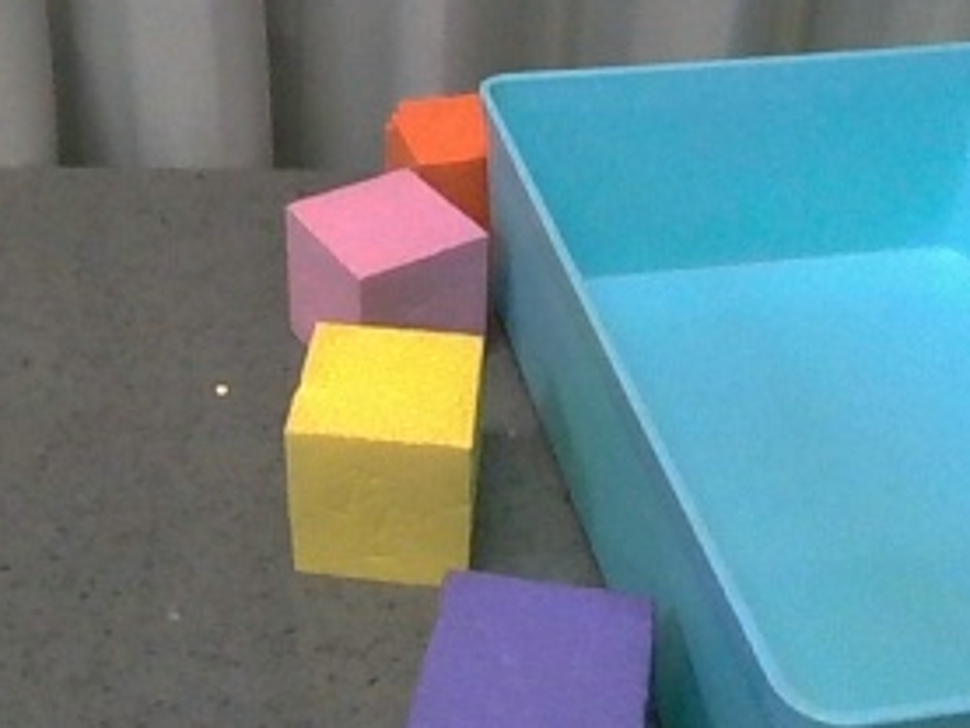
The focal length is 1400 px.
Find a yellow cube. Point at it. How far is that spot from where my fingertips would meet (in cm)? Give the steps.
Where the fingertips would meet: pixel (457, 512), depth ≈ 10.0 cm
Yellow cube: pixel (383, 428), depth ≈ 43.1 cm
Ahead = object depth − fingertip depth = 43.1 − 10.0 = 33.1 cm
Right of the fingertips ≈ 0.3 cm
Down from the fingertips ≈ 4.8 cm
Total distance = √(ahead² + right² + down²) = √(33.1² + 0.3² + 4.8²) = 33.4 cm
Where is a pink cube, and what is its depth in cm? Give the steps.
Pixel: (383, 253)
Edges: (287, 256), (483, 248)
Size in the image = √((483 − 287)² + (256 − 248)²) = 196 px
Physical size ≈ 7.8 cm
Depth = focal length × physical size / size in the image = 1400 × 7.8 / 196 = 55.7 cm
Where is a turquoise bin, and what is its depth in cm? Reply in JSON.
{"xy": [842, 306], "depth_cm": 60.1}
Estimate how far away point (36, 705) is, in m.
0.423
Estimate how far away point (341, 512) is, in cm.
44.9
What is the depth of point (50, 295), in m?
0.618
